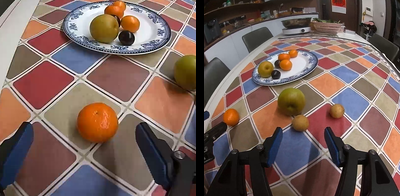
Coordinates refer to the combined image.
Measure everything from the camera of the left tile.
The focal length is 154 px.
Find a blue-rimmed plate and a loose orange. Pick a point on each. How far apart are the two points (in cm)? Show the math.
Blue-rimmed plate: pixel (158, 26), depth: about 27.3 cm
Loose orange: pixel (98, 122), depth: about 13.3 cm
Offset across the image: about 20.7 cm
Depth offset = 27.3 - 13.3 = 14.0 cm
Straight-line distance = sqrt(offset across the image^2 + depth offset^2) = sqrt(20.7^2 + 14.0^2) = 25.0 cm
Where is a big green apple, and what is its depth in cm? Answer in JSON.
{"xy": [189, 71], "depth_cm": 15.8}
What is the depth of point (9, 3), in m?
0.646
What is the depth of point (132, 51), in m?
0.219
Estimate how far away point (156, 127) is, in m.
0.156
